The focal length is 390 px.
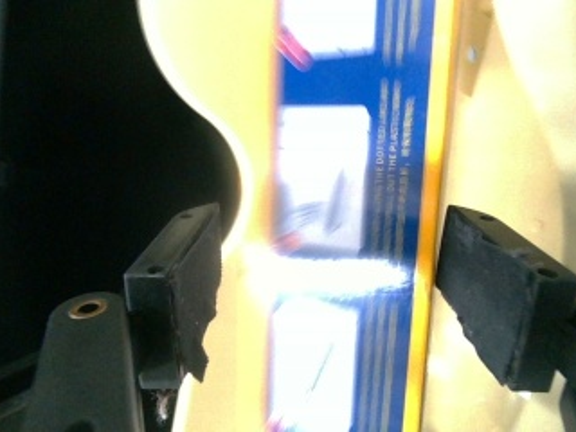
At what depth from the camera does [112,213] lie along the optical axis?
70.5 cm

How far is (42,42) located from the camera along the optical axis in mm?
695

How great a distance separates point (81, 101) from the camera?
2.287ft

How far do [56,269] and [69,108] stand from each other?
0.309 meters

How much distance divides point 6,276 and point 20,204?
0.456 feet

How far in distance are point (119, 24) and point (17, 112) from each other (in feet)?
0.841

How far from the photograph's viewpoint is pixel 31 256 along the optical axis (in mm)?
757

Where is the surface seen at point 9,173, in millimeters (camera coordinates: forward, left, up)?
(723, 514, 79)

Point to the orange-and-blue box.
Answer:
(351, 224)

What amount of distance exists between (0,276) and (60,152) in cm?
25.9

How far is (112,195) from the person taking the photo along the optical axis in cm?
70.0

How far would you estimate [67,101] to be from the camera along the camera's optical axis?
2.311 feet

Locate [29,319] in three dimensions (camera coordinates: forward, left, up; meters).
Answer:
(0.769, 0.508, -0.204)

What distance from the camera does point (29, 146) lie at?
0.724 meters

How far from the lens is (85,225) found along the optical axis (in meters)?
0.733
